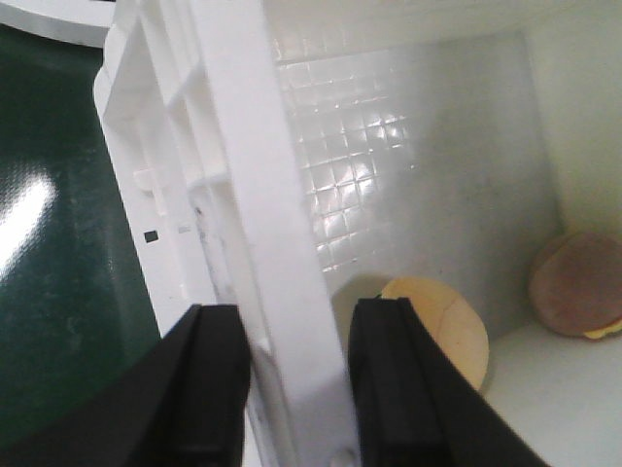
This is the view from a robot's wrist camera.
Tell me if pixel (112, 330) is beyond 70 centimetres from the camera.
nope
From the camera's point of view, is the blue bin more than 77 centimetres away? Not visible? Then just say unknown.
unknown
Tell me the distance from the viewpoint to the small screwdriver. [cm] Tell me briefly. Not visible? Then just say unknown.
unknown
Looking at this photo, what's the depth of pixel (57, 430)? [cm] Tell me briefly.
The distance from the camera to pixel (57, 430) is 6.5 centimetres.
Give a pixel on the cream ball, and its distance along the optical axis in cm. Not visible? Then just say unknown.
(452, 326), 31.8 centimetres
